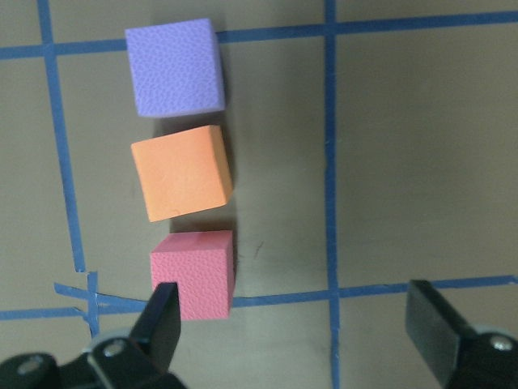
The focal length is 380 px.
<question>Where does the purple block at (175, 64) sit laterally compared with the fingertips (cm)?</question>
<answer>left: 7.7 centimeters</answer>
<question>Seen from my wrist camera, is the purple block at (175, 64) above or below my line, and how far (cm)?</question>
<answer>up: 10.4 centimeters</answer>
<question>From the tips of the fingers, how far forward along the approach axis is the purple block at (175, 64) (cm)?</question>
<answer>approximately 12.4 centimeters</answer>
